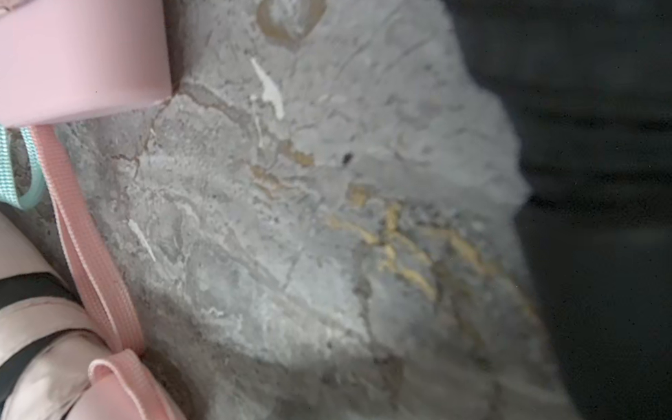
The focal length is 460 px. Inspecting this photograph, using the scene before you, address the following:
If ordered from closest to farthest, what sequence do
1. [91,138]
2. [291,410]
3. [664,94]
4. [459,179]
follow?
[664,94], [459,179], [291,410], [91,138]

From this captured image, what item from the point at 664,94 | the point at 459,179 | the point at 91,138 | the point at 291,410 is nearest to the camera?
the point at 664,94

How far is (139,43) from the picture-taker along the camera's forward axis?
0.088 metres

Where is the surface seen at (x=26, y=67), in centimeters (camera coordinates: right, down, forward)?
(-6.7, -3.0, 8.8)

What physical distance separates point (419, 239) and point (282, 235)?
0.027 m

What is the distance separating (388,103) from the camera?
3.22 inches

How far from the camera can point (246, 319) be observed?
0.341ft

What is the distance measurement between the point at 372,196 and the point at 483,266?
19 mm

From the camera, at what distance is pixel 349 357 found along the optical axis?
93 millimetres

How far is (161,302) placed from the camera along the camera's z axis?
0.386 ft

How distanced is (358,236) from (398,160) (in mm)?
14

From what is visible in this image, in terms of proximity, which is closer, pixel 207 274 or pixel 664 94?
pixel 664 94

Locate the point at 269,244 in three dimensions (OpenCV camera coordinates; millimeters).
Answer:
(-14, 7, 97)

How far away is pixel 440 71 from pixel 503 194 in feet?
0.063

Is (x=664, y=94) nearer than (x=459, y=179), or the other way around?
(x=664, y=94)

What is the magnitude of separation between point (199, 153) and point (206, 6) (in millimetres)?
29

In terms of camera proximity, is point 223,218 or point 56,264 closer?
point 223,218

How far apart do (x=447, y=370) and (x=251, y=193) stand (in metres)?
0.047

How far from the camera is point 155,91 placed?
3.68 inches

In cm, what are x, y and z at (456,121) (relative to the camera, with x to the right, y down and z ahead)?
(1.6, -1.2, 7.8)

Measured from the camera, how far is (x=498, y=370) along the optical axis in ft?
0.265

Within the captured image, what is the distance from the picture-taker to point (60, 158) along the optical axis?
0.115 meters

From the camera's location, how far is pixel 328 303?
9.3 centimetres
